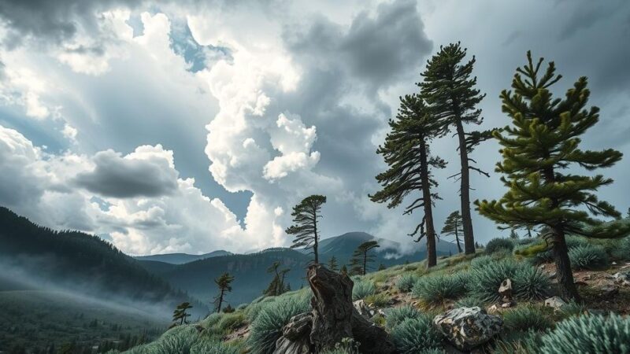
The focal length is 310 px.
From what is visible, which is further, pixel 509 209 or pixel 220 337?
pixel 220 337

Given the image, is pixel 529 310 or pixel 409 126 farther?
pixel 409 126

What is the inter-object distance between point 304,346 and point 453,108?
19.2 m

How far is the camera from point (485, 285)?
875cm

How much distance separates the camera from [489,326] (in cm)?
592

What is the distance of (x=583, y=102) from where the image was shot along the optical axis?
27.4ft

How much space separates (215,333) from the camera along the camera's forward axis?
12.3 meters

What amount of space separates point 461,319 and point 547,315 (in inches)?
77.5

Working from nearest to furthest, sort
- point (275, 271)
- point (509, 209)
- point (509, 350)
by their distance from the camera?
point (509, 350)
point (509, 209)
point (275, 271)

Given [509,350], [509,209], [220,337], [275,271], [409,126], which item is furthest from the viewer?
[275,271]

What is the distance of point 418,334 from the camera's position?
6.23 m

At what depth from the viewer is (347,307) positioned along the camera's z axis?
6387 millimetres

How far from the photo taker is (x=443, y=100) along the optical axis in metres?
20.8

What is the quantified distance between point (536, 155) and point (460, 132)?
12685 mm

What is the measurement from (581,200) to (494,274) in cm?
291

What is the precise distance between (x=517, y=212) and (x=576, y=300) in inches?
100

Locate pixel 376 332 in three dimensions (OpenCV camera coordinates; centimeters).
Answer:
(127, 321, 641)

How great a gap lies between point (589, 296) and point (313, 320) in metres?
6.97

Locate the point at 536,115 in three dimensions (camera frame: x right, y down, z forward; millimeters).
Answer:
(6382, -1780, 8953)

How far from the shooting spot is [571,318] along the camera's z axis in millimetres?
3686

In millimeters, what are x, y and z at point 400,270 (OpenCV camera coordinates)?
(6010, 6564, 21875)

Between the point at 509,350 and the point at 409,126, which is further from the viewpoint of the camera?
the point at 409,126

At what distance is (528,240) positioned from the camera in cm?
1680
